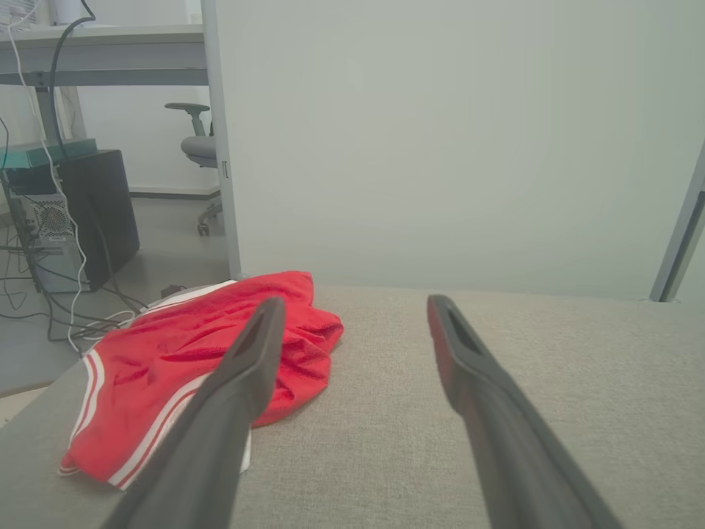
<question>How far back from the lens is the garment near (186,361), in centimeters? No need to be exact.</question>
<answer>28 cm.</answer>
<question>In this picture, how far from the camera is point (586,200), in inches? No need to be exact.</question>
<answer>29 in.</answer>
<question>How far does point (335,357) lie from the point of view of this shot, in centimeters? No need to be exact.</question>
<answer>35 cm.</answer>
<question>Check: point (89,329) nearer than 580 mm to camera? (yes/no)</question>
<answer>No.</answer>
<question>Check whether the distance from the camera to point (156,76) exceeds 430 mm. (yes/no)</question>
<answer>Yes.</answer>
